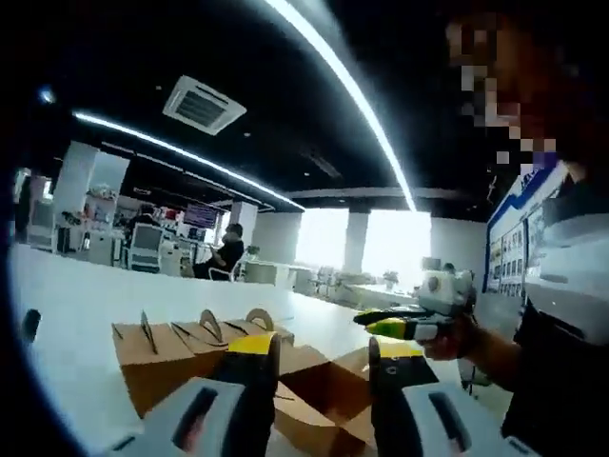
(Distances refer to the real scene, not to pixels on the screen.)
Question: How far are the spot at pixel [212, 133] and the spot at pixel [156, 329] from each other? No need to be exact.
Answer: approximately 2.8m

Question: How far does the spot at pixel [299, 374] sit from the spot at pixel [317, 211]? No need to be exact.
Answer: approximately 5.5m

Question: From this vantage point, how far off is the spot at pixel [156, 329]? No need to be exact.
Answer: approximately 0.2m

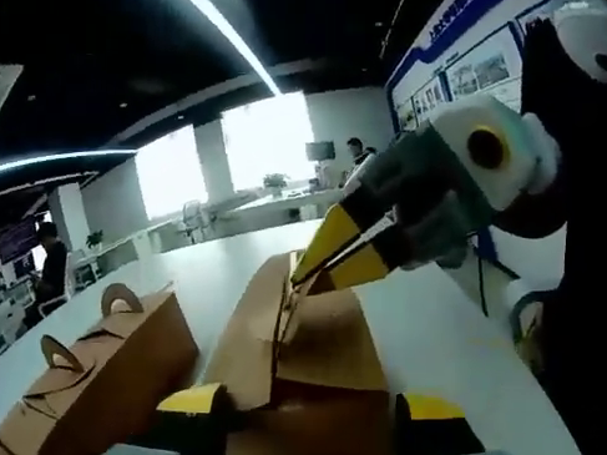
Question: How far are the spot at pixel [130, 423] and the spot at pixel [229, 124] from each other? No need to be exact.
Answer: approximately 5.1m

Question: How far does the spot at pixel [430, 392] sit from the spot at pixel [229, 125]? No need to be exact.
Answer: approximately 5.2m

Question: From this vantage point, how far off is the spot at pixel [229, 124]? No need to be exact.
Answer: approximately 4.6m

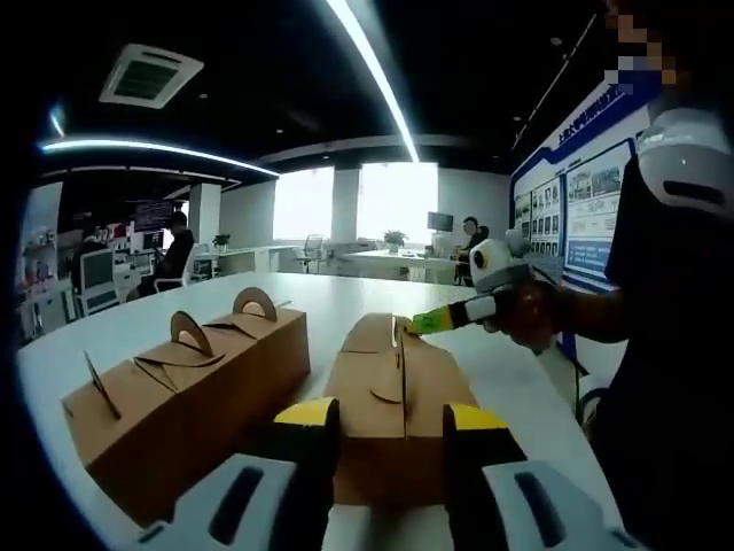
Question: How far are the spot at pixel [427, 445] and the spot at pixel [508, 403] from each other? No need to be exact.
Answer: approximately 0.2m

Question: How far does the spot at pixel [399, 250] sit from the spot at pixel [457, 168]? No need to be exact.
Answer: approximately 2.5m

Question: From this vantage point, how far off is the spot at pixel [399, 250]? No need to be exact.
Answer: approximately 3.4m

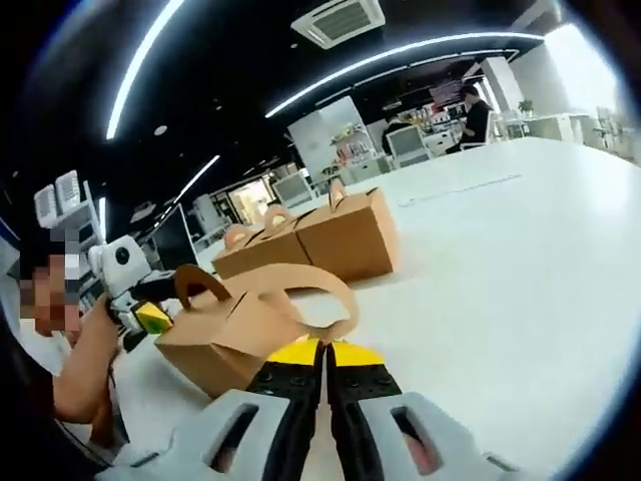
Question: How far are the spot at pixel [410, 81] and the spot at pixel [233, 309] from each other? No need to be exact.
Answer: approximately 6.1m

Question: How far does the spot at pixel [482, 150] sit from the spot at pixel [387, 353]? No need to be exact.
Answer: approximately 0.9m

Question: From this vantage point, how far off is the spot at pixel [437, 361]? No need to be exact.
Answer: approximately 0.1m

